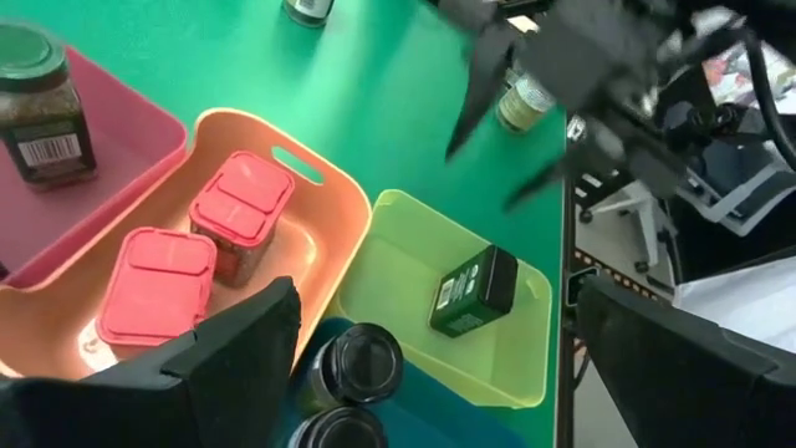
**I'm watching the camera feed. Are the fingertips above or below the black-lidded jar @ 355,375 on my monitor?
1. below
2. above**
2.

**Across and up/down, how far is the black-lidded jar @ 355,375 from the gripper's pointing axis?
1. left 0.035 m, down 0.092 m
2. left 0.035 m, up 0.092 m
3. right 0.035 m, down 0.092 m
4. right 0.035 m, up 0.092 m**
1.

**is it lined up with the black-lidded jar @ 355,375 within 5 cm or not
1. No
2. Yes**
1.

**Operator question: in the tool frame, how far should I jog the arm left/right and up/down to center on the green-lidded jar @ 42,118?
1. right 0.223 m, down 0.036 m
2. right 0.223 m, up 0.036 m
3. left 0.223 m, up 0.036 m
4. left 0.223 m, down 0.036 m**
3.

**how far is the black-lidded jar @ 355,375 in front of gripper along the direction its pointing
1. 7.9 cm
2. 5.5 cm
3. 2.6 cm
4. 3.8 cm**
1.

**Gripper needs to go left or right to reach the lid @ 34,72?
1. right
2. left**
2.

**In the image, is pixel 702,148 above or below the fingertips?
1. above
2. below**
1.

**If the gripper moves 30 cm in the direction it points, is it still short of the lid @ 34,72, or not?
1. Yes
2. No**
2.

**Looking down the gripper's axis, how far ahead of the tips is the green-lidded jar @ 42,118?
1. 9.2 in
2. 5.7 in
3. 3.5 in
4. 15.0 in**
2.

